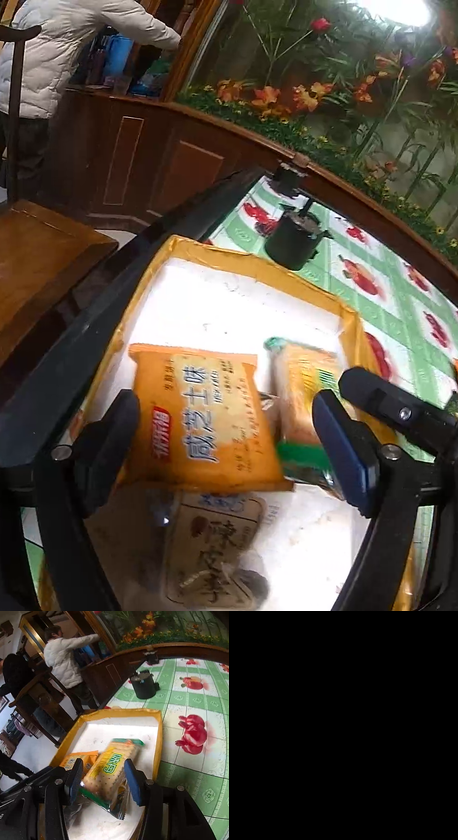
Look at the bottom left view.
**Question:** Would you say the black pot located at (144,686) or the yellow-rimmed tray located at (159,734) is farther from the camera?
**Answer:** black pot

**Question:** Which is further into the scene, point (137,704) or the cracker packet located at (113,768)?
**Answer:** point (137,704)

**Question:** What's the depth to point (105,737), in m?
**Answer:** 0.223

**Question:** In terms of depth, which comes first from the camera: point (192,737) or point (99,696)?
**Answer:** point (192,737)

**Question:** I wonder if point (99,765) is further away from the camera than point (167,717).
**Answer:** No

